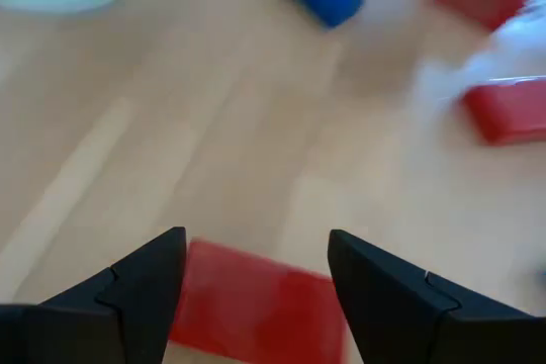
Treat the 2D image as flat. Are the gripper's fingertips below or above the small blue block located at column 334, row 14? In the 2D image, the gripper's fingertips are below the small blue block located at column 334, row 14.
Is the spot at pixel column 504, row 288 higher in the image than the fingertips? No.
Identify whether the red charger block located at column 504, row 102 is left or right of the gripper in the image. Right for the red charger block located at column 504, row 102.
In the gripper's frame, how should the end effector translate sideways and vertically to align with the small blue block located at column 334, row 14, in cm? Move 5.3 centimetres to the right and 8.4 centimetres up.
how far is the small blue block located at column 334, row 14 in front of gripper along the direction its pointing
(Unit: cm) About 11.5 centimetres.
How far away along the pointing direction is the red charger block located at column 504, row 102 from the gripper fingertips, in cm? 8.6 centimetres.
